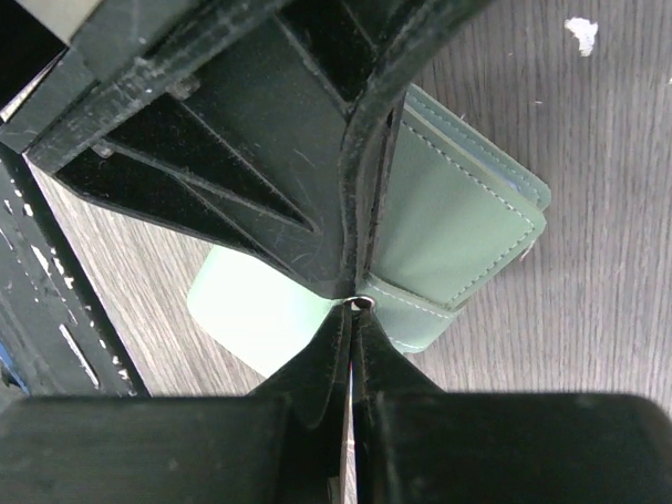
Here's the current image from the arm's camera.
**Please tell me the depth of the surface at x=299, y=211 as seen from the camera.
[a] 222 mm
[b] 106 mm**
b

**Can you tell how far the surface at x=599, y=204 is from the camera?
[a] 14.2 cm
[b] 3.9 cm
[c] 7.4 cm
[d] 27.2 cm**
a

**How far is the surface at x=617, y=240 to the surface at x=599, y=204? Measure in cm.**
1.4 cm.

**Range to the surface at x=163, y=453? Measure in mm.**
32 mm.

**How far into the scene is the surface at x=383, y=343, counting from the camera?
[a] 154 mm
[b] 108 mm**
b

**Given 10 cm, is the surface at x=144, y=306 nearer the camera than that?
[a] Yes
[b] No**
b

